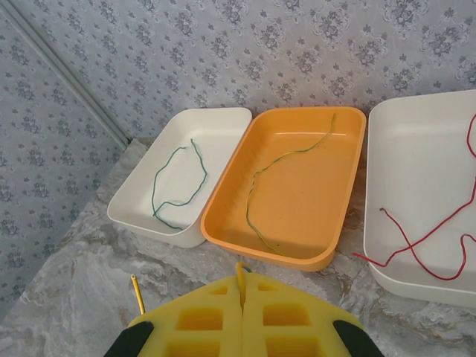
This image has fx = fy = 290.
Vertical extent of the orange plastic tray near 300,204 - 0.073 m
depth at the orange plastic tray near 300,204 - 0.563 m
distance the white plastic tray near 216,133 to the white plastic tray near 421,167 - 0.491 m
